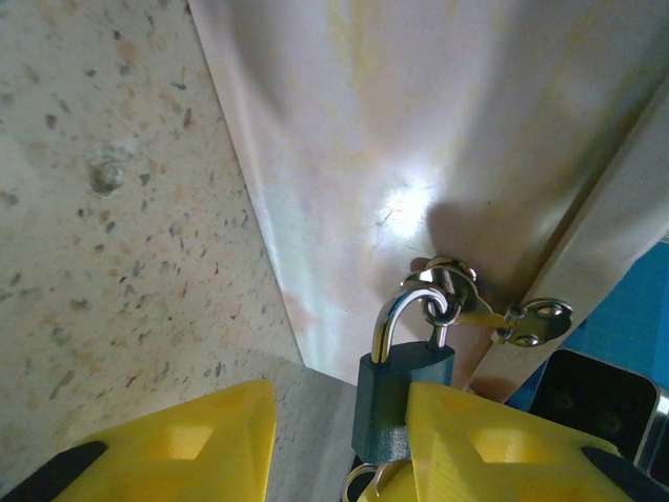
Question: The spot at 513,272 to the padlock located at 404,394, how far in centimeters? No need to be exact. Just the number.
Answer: 4

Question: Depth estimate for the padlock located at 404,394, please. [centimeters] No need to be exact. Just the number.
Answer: 9

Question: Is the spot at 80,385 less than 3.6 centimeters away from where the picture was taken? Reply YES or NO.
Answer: NO

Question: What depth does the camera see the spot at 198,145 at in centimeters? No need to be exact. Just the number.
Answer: 8

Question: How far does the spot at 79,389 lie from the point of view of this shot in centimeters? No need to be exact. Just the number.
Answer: 7

